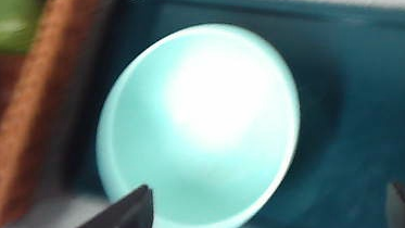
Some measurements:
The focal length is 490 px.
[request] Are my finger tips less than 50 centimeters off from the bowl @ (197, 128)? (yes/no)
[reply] yes
